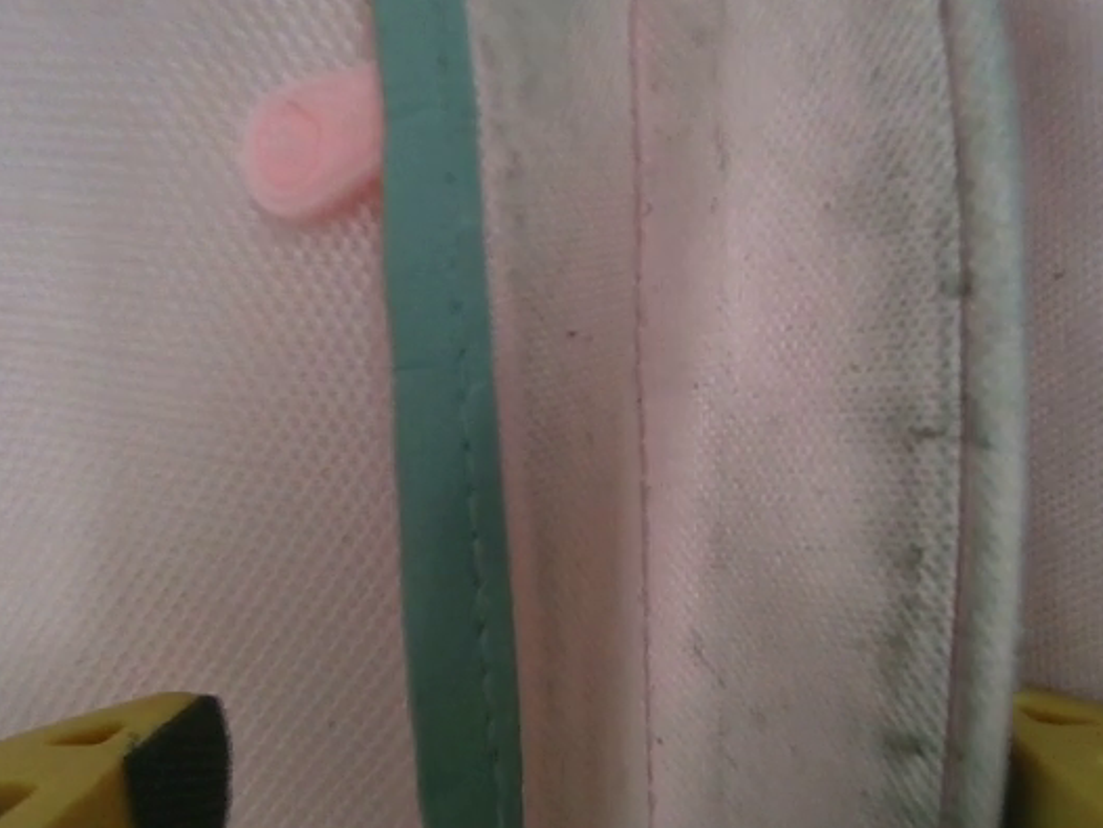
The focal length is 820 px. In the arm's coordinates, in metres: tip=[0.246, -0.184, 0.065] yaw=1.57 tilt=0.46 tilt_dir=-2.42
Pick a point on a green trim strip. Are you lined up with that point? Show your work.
Green trim strip: at (437, 550)
Spot straight below the gripper: (569, 728)
Offset right in the picture ≈ -0.014 m
Offset up in the picture ≈ 0.021 m
Picture right, in the arm's axes = (cos(yaw), sin(yaw)) = (cos(1.57), sin(1.57)) = (0.001, 1.000)
Picture up, in the arm's axes = (-sin(yaw), cos(yaw)) = (-1.000, 0.001)
Move = offset right · picture right + offset up · picture up = -0.014 · (0.001, 1.000) + 0.021 · (-1.000, 0.001) = (-0.021, -0.014) m
Target = tip + move = (0.246, -0.184) + (-0.021, -0.014) = (0.225, -0.198) m
Length of the move = √((-0.021)² + (-0.014)²) = 0.025 m
Lined up (within 0.02 m)? 0.025 ≥ 0.02, so no
